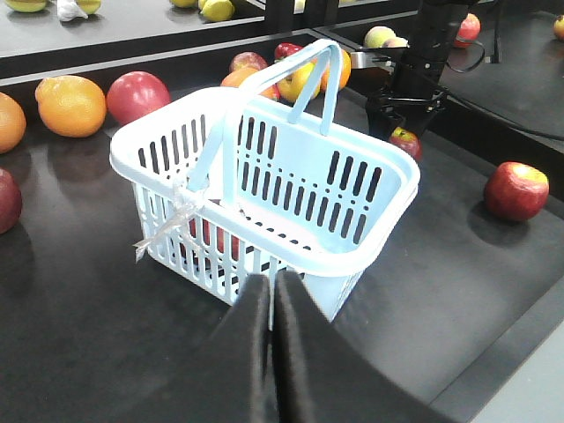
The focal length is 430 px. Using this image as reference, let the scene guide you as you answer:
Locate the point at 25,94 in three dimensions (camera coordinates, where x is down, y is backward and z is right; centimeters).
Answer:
(-15.4, -66.9, -37.7)

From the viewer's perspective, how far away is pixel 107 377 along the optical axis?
389 millimetres

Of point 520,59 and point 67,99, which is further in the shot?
point 520,59

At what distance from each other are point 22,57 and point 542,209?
0.856 meters

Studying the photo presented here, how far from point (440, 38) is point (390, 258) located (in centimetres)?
28.5

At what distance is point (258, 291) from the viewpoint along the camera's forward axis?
10.1 centimetres

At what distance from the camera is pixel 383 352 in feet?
1.426

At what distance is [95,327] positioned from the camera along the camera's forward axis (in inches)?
16.78

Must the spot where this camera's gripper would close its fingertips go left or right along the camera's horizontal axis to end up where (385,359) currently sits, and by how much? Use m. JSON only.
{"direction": "right", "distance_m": 0.110}

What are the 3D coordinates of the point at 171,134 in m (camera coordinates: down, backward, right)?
(-0.068, -0.484, -0.113)

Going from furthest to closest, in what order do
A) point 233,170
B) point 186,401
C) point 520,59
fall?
point 520,59 → point 233,170 → point 186,401

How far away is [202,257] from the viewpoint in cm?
42.2

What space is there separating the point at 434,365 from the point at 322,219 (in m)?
0.208

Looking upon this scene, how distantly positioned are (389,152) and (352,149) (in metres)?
0.039

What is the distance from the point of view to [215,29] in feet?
3.071

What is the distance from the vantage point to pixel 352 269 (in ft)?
1.066

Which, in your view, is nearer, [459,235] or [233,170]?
[233,170]

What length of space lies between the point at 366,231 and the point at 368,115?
22.3cm

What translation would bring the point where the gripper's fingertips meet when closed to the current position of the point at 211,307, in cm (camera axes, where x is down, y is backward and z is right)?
(8.7, -33.5, -6.4)

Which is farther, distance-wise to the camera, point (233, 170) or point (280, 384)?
point (233, 170)

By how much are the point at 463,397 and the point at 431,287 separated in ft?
0.509

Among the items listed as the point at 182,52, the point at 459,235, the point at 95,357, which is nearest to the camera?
the point at 95,357

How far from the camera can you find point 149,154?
46.1 cm

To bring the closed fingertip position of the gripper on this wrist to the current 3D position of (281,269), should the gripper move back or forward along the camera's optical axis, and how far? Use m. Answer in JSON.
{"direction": "forward", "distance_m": 0.258}

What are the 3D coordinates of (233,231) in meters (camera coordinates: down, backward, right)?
(0.029, -0.351, -0.032)

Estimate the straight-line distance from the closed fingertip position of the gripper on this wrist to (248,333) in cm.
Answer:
3.7

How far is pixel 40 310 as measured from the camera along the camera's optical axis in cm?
43.5
